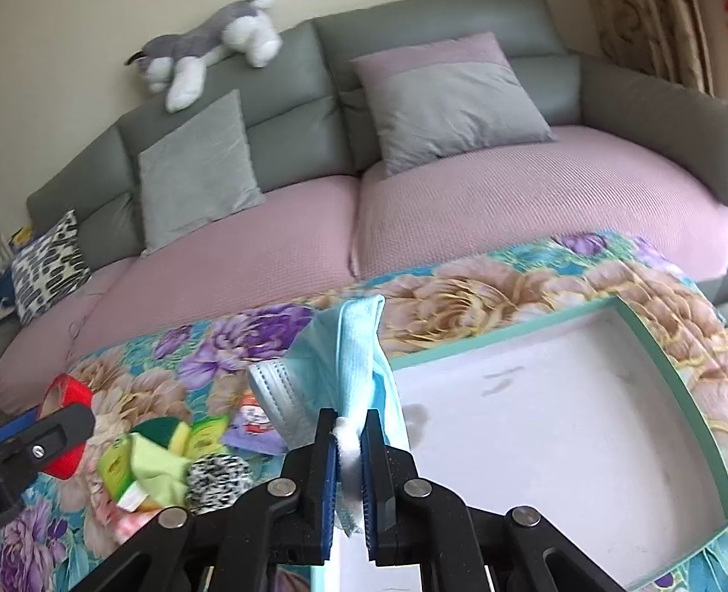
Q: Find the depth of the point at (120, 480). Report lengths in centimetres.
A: 21.5 centimetres
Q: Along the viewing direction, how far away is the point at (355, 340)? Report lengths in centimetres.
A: 12.1 centimetres
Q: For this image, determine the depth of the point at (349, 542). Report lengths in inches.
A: 8.3 inches
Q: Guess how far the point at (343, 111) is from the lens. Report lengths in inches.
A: 36.1 inches
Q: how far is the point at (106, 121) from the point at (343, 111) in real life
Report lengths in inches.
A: 42.6 inches
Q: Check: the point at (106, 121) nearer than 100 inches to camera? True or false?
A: True
